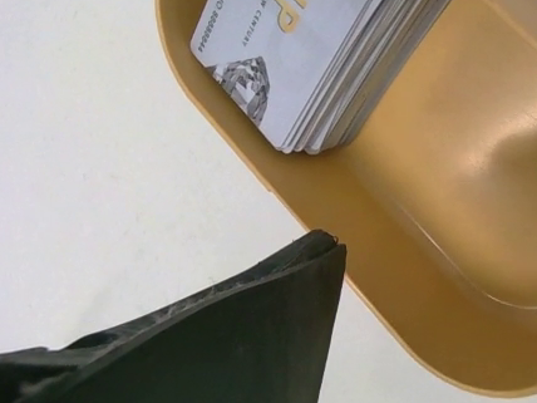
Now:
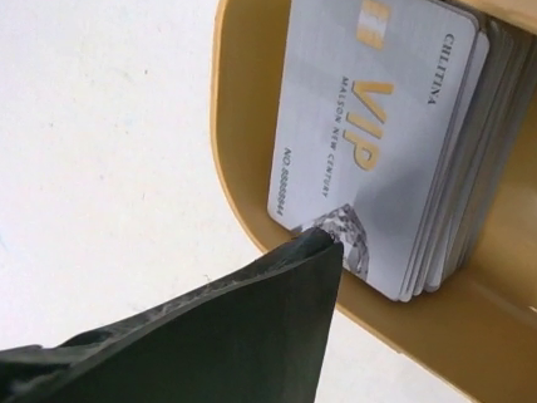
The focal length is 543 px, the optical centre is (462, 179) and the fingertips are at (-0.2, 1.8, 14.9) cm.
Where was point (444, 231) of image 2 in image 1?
[333, 105]
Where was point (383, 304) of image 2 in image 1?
[268, 150]
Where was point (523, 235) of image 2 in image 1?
[403, 137]
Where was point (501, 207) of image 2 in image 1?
[390, 106]
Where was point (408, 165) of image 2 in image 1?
[319, 37]
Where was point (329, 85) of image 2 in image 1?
out of view
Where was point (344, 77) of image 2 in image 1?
out of view
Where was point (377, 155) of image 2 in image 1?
[297, 21]
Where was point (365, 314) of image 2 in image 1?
[250, 153]
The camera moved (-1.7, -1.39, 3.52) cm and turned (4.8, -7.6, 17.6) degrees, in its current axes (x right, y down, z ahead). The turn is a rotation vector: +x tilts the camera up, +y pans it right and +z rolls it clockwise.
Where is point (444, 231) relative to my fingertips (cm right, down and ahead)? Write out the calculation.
Match in image 1: (333, 105)
Lens distortion: small
Corrected for the turn = (333, 105) rotated by (-4.8, 7.6, -17.6) degrees = (398, 182)
Parallax in y = 182 − 231 = -49 px
Pixels from centre = 182 − 179 = 3 px
Depth = (focal length × move down − pixels from centre × move ahead) ÷ parallax = (543 × (-1.39) − 3 × 3.52) ÷ (-49) = (-754.77 − 10.56) ÷ (-49) = -765.33 ÷ (-49) = 15.6 cm
Right of the camera = (x − centre x) × depth ÷ focal length = (444 − 462) × 15.6 ÷ 543 = -0.5 cm
Down from the camera = (y − centre y) × depth ÷ focal length = (231 − 179) × 15.6 ÷ 543 = 1.5 cm
Offset = (right, down, depth) − fingertips = (-0.5, 1.5, 15.6) − (-0.2, 1.8, 14.9) = (-0.3, -0.3, 0.7) cm
Would closing now pinch that exact spot? maybe
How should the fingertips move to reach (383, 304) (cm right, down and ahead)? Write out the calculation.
Match in image 1: (268, 150)
Lens distortion: small
Corrected for the turn = (268, 150) rotated by (-4.8, 7.6, -17.6) degrees = (352, 242)
Parallax in y = 242 − 304 = -62 px
Pixels from centre = 242 − 179 = 63 px
Depth = (focal length × move down − pixels from centre × move ahead) ÷ parallax = (543 × (-1.39) − 63 × 3.52) ÷ (-62) = (-754.77 − 221.76) ÷ (-62) = -976.53 ÷ (-62) = 15.8 cm
Right of the camera = (x − centre x) × depth ÷ focal length = (383 − 462) × 15.8 ÷ 543 = -2.3 cm
Down from the camera = (y − centre y) × depth ÷ focal length = (304 − 179) × 15.8 ÷ 543 = 3.6 cm
Offset = (right, down, depth) − fingertips = (-2.3, 3.6, 15.8) − (-0.2, 1.8, 14.9) = (-2.1, 1.8, 0.9) cm
Would closing now pinch that exact spot? no
